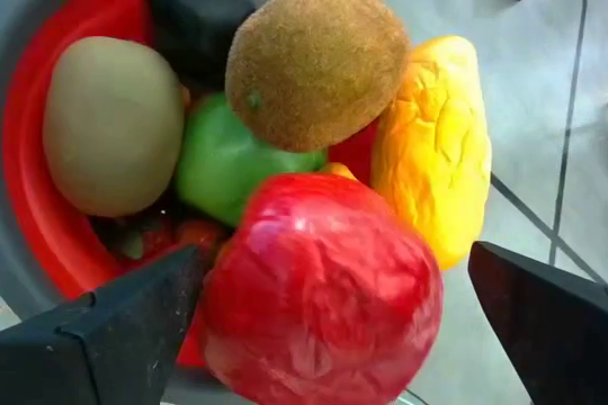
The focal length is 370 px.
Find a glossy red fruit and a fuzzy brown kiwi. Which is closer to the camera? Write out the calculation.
Glossy red fruit: pixel (324, 286), depth: about 9.2 cm
Fuzzy brown kiwi: pixel (319, 68), depth: about 11.6 cm
Comparison: 9.2 < 11.6
Closer to the camera: glossy red fruit
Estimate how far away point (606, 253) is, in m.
2.755
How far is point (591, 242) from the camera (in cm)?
265.0
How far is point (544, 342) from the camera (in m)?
0.079
